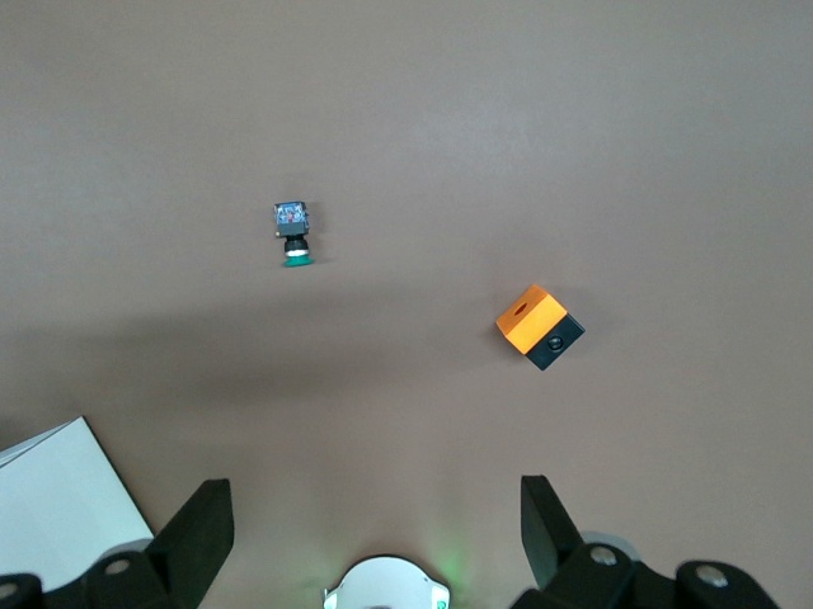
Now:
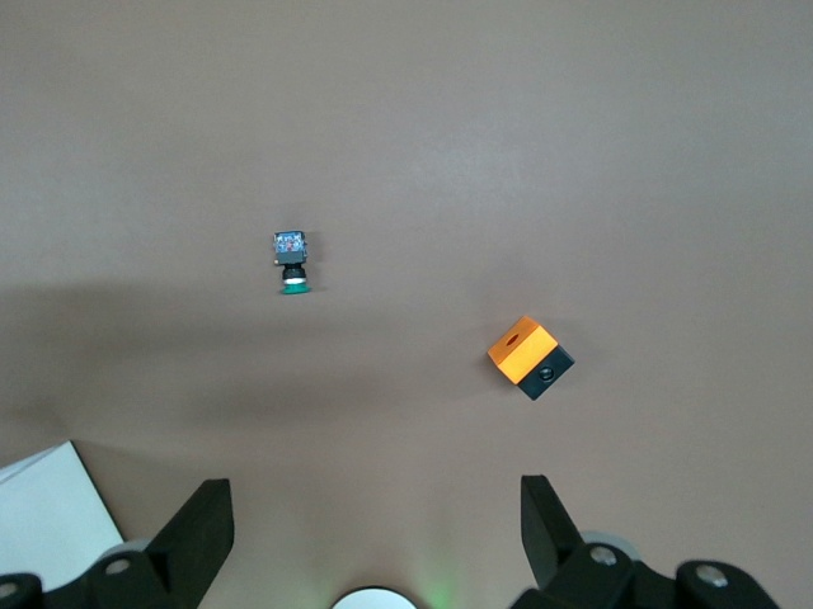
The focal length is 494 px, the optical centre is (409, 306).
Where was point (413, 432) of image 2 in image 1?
[421, 403]
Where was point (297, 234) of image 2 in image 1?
[298, 204]
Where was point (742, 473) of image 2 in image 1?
[757, 441]
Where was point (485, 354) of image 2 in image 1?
[493, 324]
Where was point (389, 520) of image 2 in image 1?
[398, 490]
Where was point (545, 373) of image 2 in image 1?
[554, 343]
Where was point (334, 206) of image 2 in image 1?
[335, 174]
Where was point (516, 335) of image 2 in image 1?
[524, 304]
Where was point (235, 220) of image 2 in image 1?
[235, 191]
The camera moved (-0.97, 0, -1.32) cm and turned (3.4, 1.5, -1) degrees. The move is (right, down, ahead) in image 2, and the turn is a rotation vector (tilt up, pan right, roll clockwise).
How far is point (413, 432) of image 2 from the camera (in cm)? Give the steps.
In image 1: (421, 403)
Lens distortion: small
With the camera's turn undone = (421, 403) rotated by (-3.4, -1.5, 1) degrees = (406, 434)
Parallax in x = 406 − 413 = -7 px, too small to triangulate
Depth by eye ≈ 68.6 cm
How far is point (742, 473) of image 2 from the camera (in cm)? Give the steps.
In image 1: (757, 441)
Lens distortion: small
With the camera's turn undone = (757, 441) rotated by (-3.4, -1.5, 1) degrees = (742, 476)
Parallax in y = 476 − 473 = 3 px, too small to triangulate
Depth by eye ≈ 70.7 cm
